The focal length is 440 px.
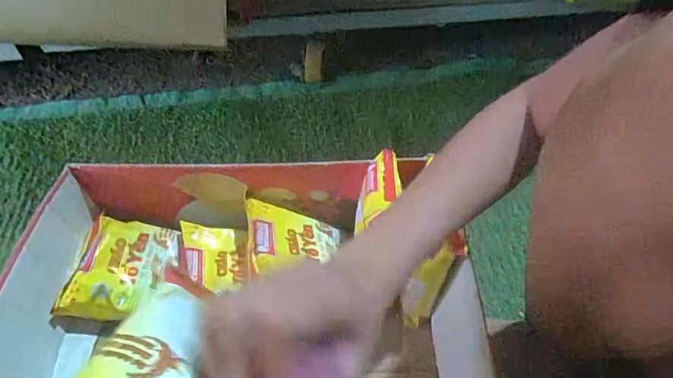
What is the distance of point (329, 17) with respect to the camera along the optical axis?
2.098 ft

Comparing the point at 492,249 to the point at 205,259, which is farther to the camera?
the point at 492,249

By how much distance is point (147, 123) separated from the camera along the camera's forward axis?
0.65m

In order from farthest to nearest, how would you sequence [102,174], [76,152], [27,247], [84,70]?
[84,70], [76,152], [102,174], [27,247]

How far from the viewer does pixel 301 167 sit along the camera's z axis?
437 millimetres

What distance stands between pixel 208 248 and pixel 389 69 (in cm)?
44.4

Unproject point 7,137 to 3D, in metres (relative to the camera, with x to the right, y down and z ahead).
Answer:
(-0.466, -0.073, 0.620)

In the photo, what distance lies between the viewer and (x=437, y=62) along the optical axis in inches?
29.42

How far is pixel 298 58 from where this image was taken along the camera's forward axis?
2.309ft

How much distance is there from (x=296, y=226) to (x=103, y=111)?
39.8 cm

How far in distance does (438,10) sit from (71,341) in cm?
64.4

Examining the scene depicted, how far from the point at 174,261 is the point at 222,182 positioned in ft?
0.34

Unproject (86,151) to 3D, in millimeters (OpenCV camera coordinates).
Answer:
(-349, -52, 611)

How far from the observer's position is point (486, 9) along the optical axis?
0.69 metres

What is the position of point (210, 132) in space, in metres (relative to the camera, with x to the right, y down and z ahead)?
(-0.184, -0.082, 0.639)

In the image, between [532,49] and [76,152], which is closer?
[76,152]

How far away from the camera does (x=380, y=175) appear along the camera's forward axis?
1.385 feet

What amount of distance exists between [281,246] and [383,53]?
428 mm

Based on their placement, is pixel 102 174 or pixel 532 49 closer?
pixel 102 174

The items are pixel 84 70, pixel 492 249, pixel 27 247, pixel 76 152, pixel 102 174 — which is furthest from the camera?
pixel 84 70

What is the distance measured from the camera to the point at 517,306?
50.3cm

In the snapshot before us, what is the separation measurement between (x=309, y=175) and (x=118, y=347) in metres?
0.27

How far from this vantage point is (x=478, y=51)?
74.1cm
